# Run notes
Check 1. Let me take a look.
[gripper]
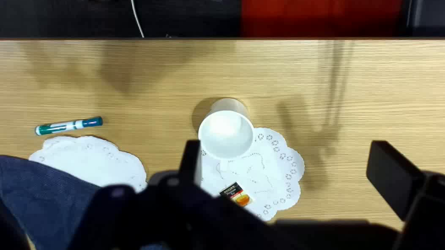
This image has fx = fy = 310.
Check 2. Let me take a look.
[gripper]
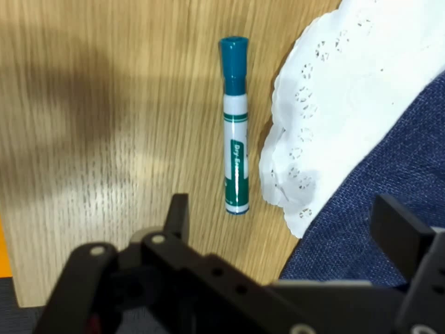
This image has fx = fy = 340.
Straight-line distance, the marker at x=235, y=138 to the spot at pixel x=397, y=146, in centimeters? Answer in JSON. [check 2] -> {"answer_cm": 15.1}
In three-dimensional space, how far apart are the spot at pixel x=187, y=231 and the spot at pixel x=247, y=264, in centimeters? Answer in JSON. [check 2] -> {"answer_cm": 19.5}
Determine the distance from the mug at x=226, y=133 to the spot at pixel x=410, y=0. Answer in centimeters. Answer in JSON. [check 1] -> {"answer_cm": 93.6}
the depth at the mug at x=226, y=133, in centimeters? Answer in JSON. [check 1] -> {"answer_cm": 59.3}
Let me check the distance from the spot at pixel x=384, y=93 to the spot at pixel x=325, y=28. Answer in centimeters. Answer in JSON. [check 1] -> {"answer_cm": 77.5}
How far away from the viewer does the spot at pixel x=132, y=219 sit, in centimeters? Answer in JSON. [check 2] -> {"answer_cm": 26.3}
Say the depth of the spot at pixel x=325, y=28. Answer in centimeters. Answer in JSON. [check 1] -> {"answer_cm": 126.8}
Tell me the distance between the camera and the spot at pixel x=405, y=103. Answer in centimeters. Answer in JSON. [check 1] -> {"answer_cm": 59.1}
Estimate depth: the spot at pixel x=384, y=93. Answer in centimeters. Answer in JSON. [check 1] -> {"answer_cm": 58.3}
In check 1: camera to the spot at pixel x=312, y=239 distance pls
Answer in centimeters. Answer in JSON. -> {"answer_cm": 8.9}
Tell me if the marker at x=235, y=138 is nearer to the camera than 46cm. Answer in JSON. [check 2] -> {"answer": true}
